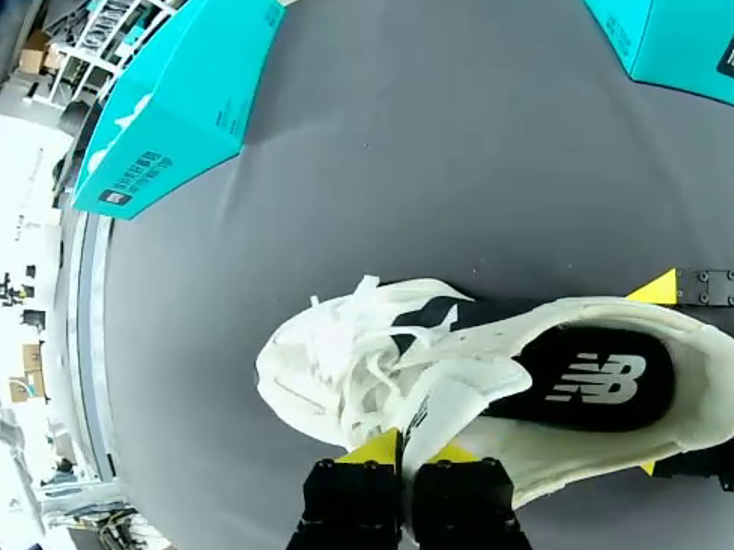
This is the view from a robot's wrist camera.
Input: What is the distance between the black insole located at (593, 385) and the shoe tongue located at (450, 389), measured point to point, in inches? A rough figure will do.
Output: 4in
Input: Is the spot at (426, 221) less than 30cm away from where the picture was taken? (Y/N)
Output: Y
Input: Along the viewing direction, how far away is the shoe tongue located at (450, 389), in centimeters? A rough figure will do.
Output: 10cm
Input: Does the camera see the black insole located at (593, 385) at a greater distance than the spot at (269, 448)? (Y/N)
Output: N
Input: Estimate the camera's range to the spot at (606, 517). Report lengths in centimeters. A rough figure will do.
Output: 13cm
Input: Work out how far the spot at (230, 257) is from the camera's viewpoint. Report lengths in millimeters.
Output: 311mm
